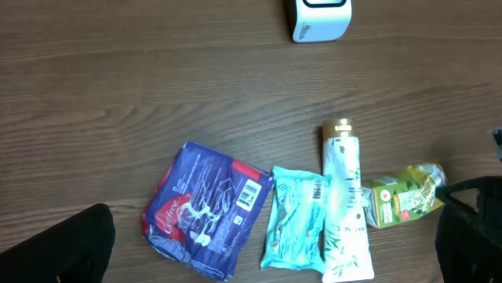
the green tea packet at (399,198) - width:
6.4 centimeters
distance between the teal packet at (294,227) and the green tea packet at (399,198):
14.4 centimeters
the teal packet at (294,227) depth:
39.1 centimeters
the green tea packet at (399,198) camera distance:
40.4 centimeters
